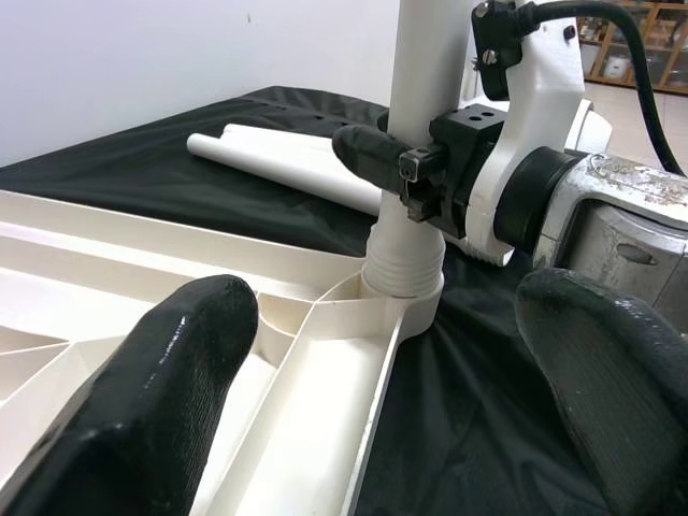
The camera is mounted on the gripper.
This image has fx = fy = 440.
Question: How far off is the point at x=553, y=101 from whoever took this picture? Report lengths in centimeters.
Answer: 17.2

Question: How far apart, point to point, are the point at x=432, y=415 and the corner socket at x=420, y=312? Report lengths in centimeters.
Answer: 6.8

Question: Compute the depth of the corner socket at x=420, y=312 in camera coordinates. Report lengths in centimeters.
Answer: 27.3

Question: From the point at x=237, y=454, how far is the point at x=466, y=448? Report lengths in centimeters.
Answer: 10.6

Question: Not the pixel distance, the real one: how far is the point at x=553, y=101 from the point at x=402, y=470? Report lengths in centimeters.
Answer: 17.1

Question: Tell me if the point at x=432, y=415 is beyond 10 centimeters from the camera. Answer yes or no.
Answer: Yes

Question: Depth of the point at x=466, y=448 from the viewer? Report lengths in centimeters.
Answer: 20.8

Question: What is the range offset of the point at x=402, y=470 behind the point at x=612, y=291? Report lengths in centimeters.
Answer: 12.0

